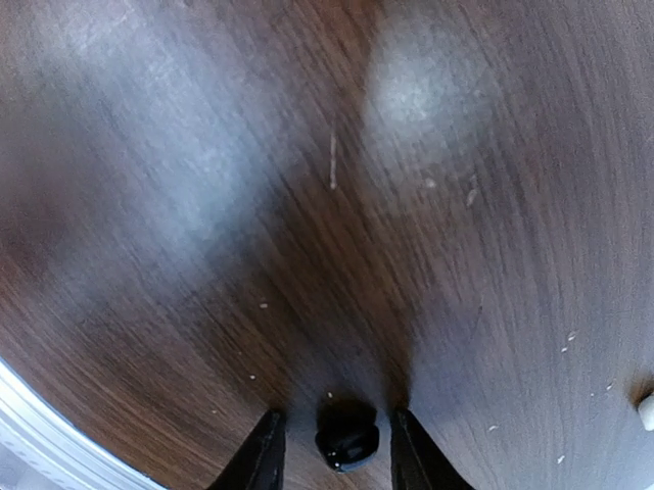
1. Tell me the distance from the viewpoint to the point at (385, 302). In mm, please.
~70 mm
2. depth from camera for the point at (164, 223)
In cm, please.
~6.1 cm
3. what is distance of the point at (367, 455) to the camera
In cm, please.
~8.8 cm
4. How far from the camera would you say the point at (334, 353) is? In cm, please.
~7.8 cm
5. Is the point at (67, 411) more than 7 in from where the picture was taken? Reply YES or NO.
NO
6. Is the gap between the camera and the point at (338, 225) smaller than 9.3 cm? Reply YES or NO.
YES
